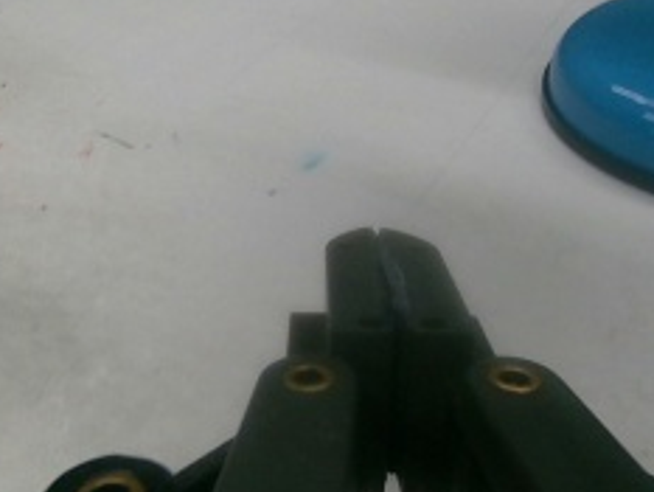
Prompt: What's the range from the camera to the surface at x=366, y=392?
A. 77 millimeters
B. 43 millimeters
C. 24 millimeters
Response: A.

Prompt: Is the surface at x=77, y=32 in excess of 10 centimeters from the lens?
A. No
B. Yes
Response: B.

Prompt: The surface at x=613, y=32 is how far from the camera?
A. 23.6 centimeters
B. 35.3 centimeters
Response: A.

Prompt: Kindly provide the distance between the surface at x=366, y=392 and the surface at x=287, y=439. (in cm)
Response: 1.9 centimeters

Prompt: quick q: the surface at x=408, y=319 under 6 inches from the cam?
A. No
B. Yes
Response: B.

